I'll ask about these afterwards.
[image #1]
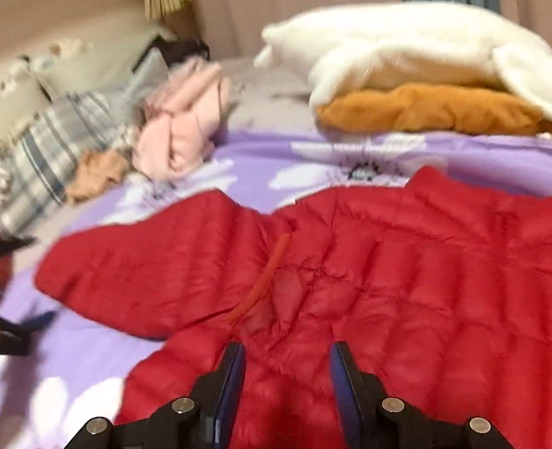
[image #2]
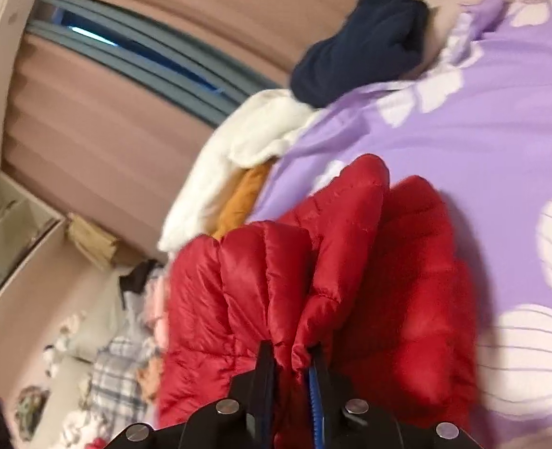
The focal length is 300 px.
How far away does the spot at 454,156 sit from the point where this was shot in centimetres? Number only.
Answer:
22.6
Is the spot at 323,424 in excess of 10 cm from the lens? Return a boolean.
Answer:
False
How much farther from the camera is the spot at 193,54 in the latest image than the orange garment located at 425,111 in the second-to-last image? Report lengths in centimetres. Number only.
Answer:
88.8
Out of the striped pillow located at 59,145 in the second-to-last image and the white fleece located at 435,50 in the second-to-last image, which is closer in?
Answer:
white fleece
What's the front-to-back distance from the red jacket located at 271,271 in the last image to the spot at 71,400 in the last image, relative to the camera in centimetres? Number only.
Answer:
72.5
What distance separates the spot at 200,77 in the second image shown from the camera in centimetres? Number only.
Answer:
131.5
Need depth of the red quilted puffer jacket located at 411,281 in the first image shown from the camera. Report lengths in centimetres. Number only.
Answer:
21.0
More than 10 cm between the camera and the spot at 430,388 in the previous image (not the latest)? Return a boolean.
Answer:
True
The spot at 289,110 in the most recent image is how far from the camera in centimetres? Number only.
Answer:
51.5
